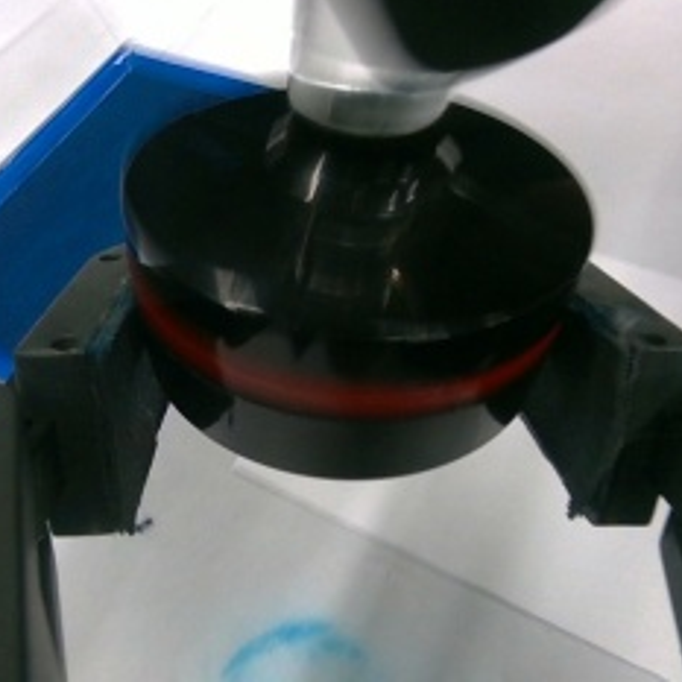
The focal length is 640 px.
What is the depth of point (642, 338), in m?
0.076
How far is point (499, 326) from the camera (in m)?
0.070
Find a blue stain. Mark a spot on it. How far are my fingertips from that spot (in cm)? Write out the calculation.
Where the fingertips would meet: at (329, 303), depth ~ 10.8 cm
Blue stain: at (302, 651), depth ~ 14.0 cm
Ahead = object depth - fingertip depth = 14.0 - 10.8 = 3.2 cm
Right of the fingertips ~ -0.4 cm
Down from the fingertips ~ 7.5 cm
Total distance = sqrt(ahead**2 + right**2 + down**2) = sqrt(3.2**2 + (-0.4)**2 + 7.5**2) = 8.2 cm
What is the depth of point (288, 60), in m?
0.254
